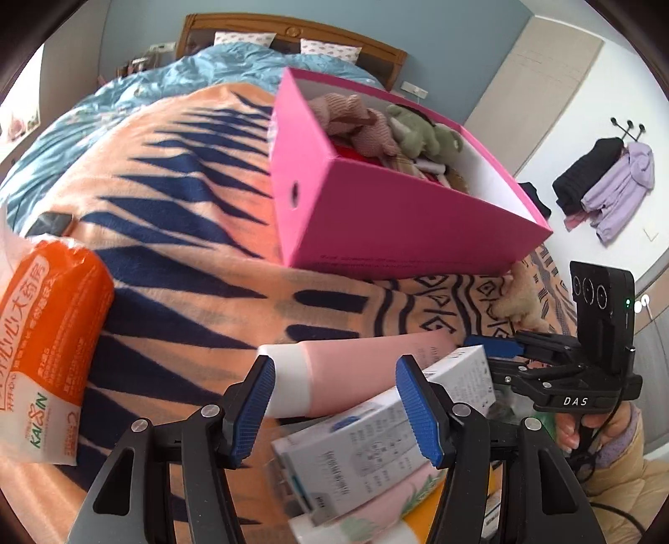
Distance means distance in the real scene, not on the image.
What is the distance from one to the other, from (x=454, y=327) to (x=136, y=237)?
290mm

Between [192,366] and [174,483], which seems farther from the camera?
[192,366]

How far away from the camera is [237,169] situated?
24.7 centimetres

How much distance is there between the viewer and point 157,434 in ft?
0.20

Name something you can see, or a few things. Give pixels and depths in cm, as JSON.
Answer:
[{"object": "grey-white carton", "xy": [368, 444], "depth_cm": 10.6}, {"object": "orange patterned blanket", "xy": [167, 251], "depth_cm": 15.6}, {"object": "white cap", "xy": [288, 381], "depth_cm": 12.3}, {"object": "pink box", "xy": [389, 218], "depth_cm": 15.3}]

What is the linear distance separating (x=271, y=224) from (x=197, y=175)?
10.0 centimetres

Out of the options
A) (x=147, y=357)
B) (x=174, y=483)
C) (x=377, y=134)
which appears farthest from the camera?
(x=377, y=134)

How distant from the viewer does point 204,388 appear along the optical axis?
137 mm

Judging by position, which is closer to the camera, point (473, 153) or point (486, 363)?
point (486, 363)

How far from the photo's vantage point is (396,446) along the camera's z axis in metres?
0.11

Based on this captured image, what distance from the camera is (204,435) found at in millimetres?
60

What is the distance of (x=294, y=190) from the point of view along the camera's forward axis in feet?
0.55

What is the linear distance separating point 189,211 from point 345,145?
8.07 inches

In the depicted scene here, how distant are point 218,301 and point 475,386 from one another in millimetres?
180

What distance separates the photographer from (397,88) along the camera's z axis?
1685 millimetres

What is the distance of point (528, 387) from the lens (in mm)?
128

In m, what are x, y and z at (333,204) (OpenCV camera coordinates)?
(-0.002, -0.050, 0.136)

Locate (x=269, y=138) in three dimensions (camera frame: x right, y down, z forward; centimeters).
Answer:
(-8.2, -19.4, 27.1)
